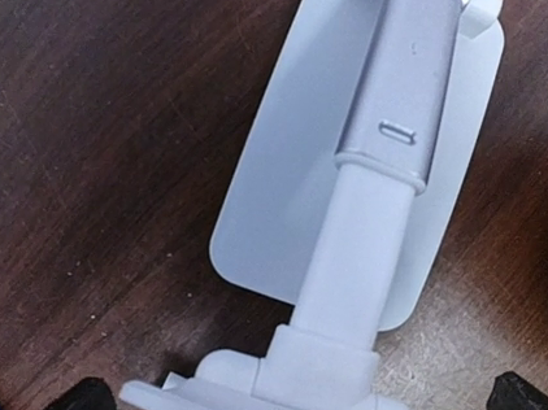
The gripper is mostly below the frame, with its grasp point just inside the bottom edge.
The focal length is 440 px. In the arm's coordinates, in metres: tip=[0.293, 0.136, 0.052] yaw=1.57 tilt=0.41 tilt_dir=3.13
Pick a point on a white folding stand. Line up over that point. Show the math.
White folding stand: pixel (348, 178)
Spot straight below the gripper: (299, 340)
Gap right in the image ≈ 0.011 m
Gap up in the image ≈ 0.053 m
Image right, in the arm's axes = (cos(yaw), sin(yaw)) = (cos(1.57), sin(1.57)) = (0.001, 1.000)
Image up, in the arm's axes = (-sin(yaw), cos(yaw)) = (-1.000, 0.001)
Move = gap right * image right + gap up * image up = 0.011 * (0.001, 1.000) + 0.053 * (-1.000, 0.001) = (-0.053, 0.011) m
Target = tip + move = (0.293, 0.136) + (-0.053, 0.011) = (0.240, 0.147) m
Distance to move = sqrt((-0.053)^2 + 0.011^2) = 0.054 m
Lined up already (within 0.02 m)? 0.054 >= 0.02, so no
